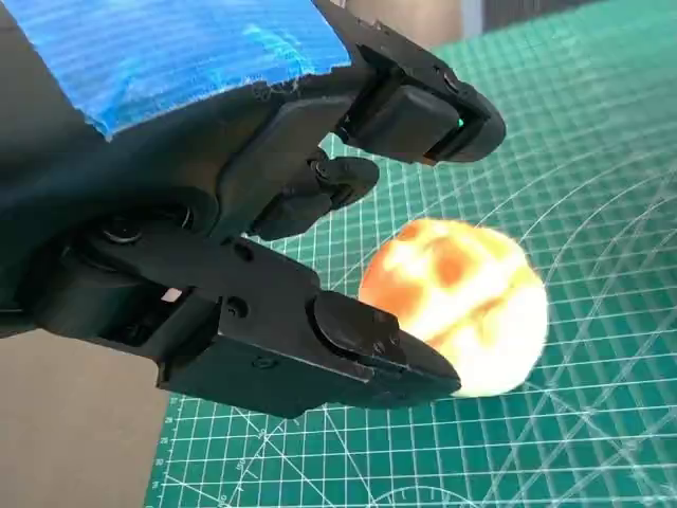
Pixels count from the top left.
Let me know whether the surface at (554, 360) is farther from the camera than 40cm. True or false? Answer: False
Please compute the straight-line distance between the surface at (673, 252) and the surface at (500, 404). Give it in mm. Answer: 103mm
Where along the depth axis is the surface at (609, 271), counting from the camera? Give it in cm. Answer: 18.6cm
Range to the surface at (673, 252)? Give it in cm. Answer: 18.2cm
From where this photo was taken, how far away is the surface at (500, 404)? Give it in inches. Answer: 6.7in
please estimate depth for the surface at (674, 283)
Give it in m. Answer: 0.175m
